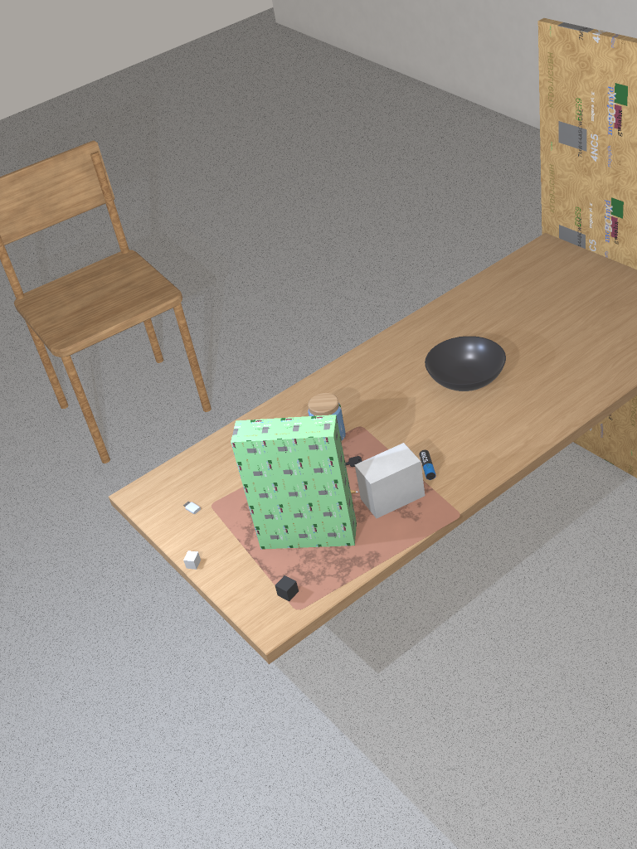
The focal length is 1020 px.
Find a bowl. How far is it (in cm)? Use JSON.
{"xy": [465, 362], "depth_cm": 231.7}
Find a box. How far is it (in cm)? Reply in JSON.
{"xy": [390, 480], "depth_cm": 195.2}
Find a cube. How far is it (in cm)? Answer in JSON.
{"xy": [286, 588], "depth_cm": 185.6}
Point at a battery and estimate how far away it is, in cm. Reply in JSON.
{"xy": [427, 464], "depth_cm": 205.8}
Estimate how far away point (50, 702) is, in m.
2.63
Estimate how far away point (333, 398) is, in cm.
214.3
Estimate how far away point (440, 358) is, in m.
2.31
